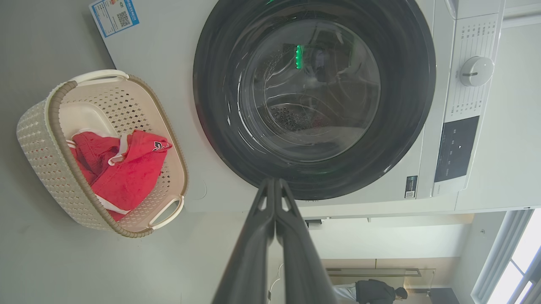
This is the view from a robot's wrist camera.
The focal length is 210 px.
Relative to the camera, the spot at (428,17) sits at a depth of 33.3cm.
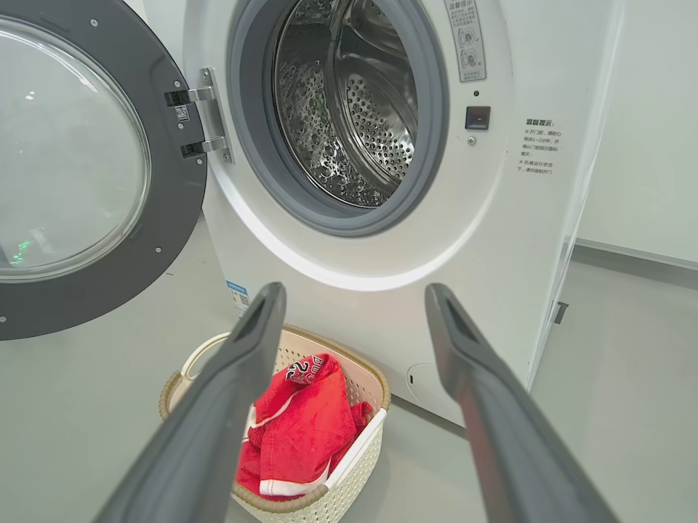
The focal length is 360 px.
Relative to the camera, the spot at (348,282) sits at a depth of 52.8cm.
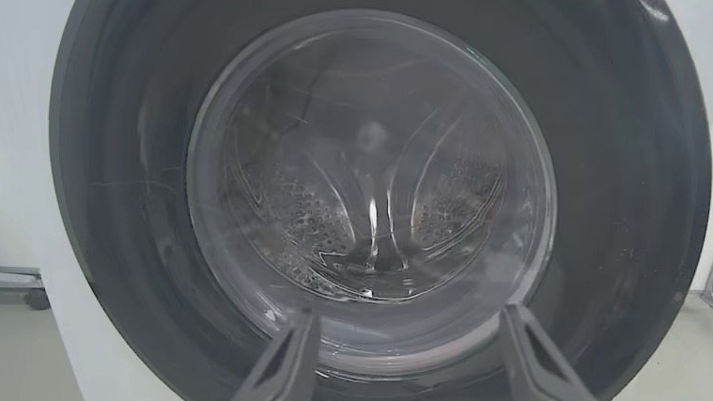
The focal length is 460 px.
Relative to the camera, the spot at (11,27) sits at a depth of 33.7cm.
